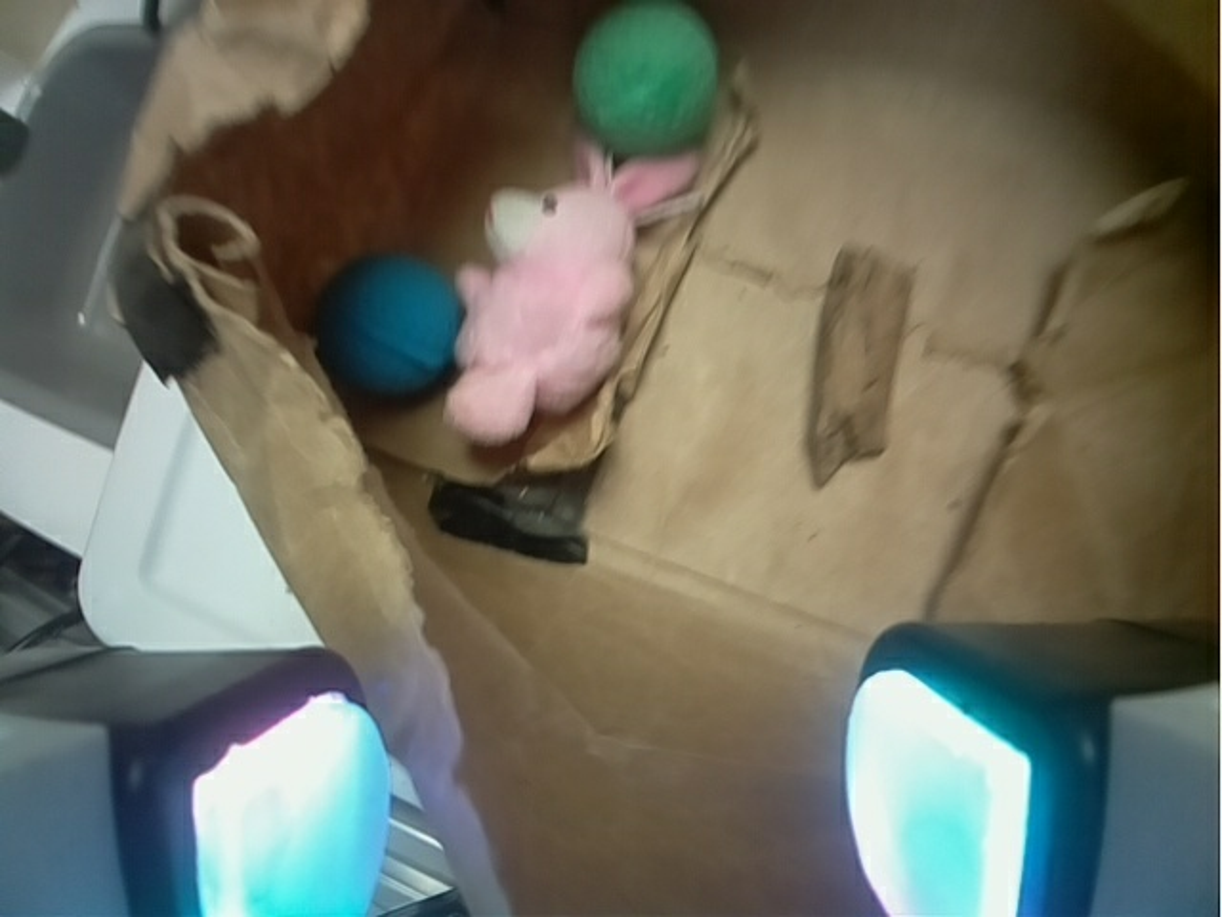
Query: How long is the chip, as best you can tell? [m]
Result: 0.061m.
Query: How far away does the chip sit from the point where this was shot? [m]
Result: 0.163m.
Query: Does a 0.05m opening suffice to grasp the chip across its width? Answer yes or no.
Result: Yes.
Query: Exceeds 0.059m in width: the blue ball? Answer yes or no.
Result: No.
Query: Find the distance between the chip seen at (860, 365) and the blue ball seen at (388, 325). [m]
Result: 0.124m.
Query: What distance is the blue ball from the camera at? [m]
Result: 0.165m.
